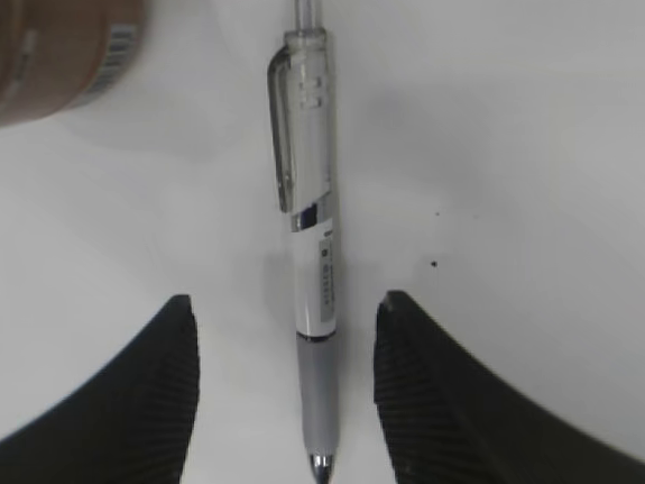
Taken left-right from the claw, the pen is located 5 mm to the right.
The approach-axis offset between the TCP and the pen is 37 mm.
